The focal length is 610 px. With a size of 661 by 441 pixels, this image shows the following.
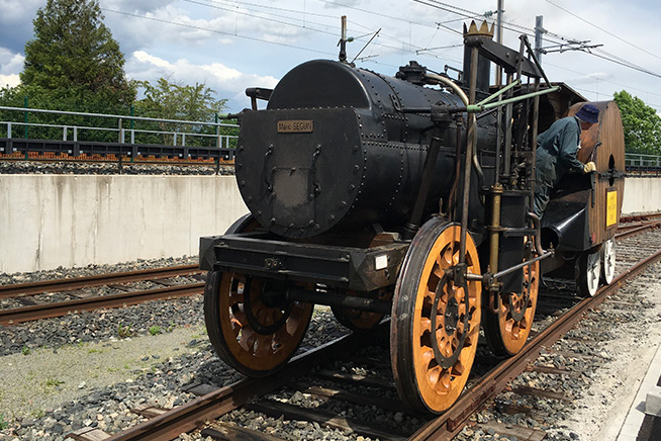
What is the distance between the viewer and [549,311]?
808 cm

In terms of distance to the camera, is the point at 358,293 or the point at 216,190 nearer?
the point at 358,293

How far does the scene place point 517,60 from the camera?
549cm

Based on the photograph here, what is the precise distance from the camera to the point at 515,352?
585cm

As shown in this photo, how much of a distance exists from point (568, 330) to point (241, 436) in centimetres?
445

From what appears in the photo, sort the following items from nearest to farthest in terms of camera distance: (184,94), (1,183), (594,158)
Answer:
(594,158) → (1,183) → (184,94)

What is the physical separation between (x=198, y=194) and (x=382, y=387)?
8.35 meters

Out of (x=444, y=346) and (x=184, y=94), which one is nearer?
(x=444, y=346)

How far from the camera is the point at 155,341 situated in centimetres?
676

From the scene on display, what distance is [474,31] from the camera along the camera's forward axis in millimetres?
4713

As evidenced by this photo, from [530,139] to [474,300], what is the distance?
3012mm

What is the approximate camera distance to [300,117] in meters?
4.50

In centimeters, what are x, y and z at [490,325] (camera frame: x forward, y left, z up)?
(539, -141, -92)

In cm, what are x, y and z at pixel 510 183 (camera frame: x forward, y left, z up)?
(563, -167, 34)

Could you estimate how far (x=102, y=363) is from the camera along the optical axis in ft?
19.8

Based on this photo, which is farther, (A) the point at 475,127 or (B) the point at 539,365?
(B) the point at 539,365

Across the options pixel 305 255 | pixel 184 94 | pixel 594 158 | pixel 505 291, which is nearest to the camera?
pixel 305 255

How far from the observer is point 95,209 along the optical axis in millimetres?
10832

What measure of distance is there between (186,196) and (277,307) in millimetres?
7422

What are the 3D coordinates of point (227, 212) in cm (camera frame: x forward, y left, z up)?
(1326, 221, 17)

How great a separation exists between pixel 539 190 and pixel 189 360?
4.15 metres

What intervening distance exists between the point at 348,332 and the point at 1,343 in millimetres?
3642

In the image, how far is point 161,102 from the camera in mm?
44106
